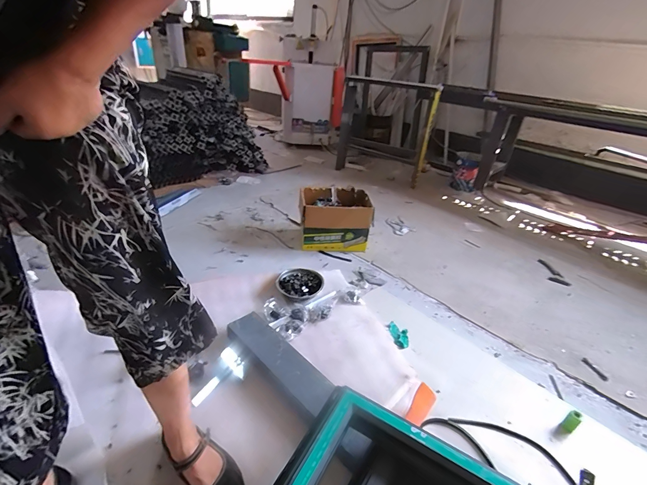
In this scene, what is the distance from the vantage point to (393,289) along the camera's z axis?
4.458 feet

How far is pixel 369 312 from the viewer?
1.195m

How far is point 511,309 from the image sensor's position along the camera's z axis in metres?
1.291

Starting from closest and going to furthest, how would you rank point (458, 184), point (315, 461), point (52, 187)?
point (52, 187) < point (315, 461) < point (458, 184)

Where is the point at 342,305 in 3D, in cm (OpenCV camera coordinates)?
(6.9, 23.4, 120.3)

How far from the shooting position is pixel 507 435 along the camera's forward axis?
847 millimetres

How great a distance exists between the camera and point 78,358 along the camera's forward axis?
3.089 feet

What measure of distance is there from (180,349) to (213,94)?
172.0 centimetres

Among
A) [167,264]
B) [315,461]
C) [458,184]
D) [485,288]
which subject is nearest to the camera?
[167,264]

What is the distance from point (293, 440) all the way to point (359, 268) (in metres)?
0.817

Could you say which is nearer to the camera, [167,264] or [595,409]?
[167,264]

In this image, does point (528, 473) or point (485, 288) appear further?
point (485, 288)

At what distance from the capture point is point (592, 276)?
5.218 ft

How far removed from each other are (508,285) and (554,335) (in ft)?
0.972

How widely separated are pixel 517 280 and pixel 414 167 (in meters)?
1.331

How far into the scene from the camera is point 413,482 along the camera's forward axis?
672mm

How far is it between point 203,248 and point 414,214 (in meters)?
1.324

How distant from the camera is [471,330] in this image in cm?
119.8

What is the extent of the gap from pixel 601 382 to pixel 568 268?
0.789 meters

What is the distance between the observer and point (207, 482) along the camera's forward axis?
0.660 metres

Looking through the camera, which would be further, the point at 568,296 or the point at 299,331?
the point at 568,296

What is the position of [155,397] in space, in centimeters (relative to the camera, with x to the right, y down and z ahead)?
(-32.5, 30.1, 62.9)

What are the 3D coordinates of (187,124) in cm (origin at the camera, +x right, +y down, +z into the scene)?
(-80.9, -70.7, 193.7)
